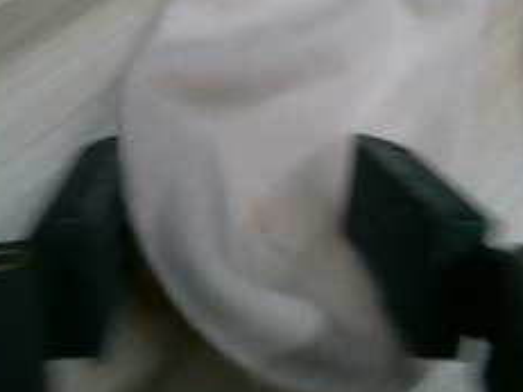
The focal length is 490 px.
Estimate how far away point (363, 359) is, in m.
0.085
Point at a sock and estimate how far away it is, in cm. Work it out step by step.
Location: (311, 48)
Edge pixels: (126, 99), (465, 143)
Size in pixels = sqrt((465 - 126)**2 + (143 - 99)**2) = 342 px
Actual size ~ 8.0 cm
Distance from the camera = focal length * actual size / size in pixels = 490 * 8.0 / 342 = 11.5 cm
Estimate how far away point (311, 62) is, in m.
0.110
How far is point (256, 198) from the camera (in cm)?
9.7
